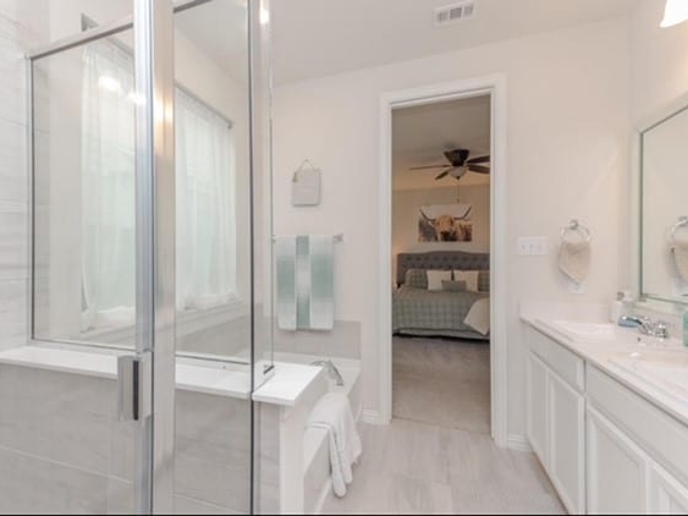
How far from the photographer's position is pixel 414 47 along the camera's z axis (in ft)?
6.06

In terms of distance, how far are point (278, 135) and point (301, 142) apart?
0.57ft

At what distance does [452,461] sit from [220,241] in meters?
1.36

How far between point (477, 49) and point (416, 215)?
3.09 m

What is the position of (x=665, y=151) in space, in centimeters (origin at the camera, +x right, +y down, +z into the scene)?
(139, -46, 144)

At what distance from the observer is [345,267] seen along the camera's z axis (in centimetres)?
209

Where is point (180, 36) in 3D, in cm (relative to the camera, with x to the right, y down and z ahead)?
(-45, -61, 86)

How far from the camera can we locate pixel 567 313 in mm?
1707

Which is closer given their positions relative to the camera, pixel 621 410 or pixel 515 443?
pixel 621 410

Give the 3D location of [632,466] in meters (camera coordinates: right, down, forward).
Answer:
(0.73, 0.53, 0.84)

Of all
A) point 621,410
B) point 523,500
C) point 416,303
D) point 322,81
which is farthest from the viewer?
point 416,303

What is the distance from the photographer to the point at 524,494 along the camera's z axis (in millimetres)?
1148

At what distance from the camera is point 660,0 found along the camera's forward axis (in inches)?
56.3

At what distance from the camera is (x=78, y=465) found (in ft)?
2.99

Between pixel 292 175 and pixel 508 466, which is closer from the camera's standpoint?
pixel 508 466

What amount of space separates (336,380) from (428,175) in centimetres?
308

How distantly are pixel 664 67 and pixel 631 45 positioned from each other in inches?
12.2

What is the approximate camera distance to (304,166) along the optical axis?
2.13 metres

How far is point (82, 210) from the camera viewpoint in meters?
1.14

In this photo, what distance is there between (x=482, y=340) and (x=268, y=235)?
344 centimetres

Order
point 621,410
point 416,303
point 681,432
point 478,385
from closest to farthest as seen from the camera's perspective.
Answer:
point 681,432 < point 621,410 < point 478,385 < point 416,303

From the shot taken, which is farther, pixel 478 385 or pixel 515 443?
pixel 478 385

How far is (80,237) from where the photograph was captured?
1.14m
